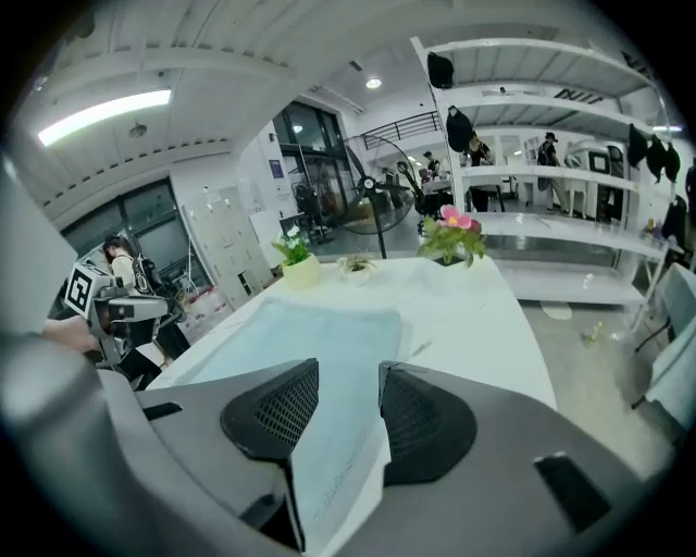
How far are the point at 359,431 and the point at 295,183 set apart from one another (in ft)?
14.929

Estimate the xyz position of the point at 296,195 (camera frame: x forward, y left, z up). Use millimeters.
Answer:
(3598, 1274, 2099)

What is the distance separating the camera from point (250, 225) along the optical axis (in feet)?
7.983

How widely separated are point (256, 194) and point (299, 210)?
4.253ft

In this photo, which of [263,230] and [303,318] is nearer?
[303,318]

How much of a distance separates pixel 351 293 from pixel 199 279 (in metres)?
3.236

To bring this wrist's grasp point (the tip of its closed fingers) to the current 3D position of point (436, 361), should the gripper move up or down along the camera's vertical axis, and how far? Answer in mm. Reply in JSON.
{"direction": "down", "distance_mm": 47}

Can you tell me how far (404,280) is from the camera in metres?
0.378

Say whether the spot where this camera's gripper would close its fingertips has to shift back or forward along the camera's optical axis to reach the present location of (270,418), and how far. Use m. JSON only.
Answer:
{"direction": "back", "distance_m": 0.048}

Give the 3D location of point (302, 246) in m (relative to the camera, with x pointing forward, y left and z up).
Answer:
(0.470, 0.137, 0.105)

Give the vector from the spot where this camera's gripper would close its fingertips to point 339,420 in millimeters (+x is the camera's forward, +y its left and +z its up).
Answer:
(41, 3, -97)

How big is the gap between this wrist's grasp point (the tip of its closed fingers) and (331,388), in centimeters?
11.5

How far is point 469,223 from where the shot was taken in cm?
22.3

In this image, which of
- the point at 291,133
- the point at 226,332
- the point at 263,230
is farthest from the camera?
the point at 291,133

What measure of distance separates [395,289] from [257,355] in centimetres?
30.8

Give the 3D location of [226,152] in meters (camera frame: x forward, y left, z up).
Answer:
(2.162, 2.287, 2.419)

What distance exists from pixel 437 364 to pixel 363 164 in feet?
4.419

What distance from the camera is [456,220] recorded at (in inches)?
9.34

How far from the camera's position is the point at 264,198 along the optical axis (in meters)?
2.942

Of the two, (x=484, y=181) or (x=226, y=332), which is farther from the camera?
(x=484, y=181)

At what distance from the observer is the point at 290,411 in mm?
71

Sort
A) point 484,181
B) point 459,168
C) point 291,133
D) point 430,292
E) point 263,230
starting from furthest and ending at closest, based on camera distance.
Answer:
point 291,133 → point 263,230 → point 484,181 → point 459,168 → point 430,292

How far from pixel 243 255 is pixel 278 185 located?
1.900 metres

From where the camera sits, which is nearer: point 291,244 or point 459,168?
point 291,244

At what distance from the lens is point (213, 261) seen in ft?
6.562

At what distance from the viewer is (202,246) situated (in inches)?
73.04

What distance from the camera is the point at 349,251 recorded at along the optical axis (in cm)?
239.6
